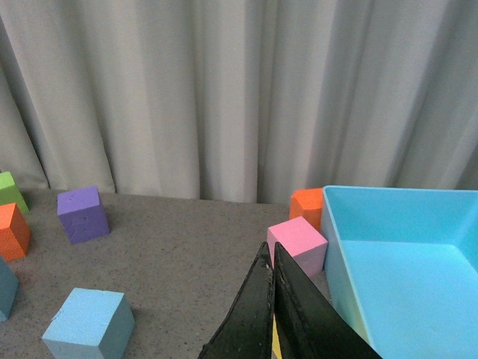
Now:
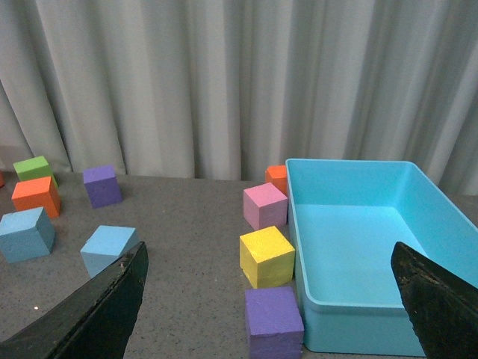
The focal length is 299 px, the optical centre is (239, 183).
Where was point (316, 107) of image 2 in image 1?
[353, 114]
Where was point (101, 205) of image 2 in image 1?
[83, 239]
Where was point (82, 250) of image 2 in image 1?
[45, 336]
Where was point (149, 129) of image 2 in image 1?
[143, 139]
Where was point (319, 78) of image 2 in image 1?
[360, 78]
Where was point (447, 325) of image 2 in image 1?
on the gripper
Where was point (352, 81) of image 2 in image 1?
[409, 85]
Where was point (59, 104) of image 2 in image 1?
[28, 106]
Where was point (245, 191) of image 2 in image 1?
[270, 229]
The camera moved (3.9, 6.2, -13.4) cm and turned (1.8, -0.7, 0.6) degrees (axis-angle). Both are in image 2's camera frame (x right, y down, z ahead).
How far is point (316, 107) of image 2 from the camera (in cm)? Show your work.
Match in image 1: (353, 114)
Lens distortion: small
Corrected for the turn = (353, 114) rotated by (-1.8, 0.7, -0.6) degrees = (356, 122)
Disparity in x = 356 - 316 = 40 px
Pixels from centre = 356 - 239 = 117 px
Depth = (focal length * move right - pixels from centre * move ahead) / disparity = (299 * 3.9 - 117 * (-13.4)) / 40 = (1166.1 - (-1567.8)) / 40 = 2733.9 / 40 = 68.3 cm
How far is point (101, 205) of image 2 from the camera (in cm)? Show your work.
Match in image 1: (83, 239)
Lens distortion: small
Corrected for the turn = (83, 239) rotated by (-1.8, 0.7, -0.6) degrees = (87, 250)
Disparity in y = 250 - 205 = 45 px
Pixels from centre = 250 - 183 = 67 px
Depth = (focal length * move down - pixels from centre * move ahead) / disparity = (299 * 6.2 - 67 * (-13.4)) / 45 = (1853.8 - (-897.8)) / 45 = 2751.6 / 45 = 61.1 cm
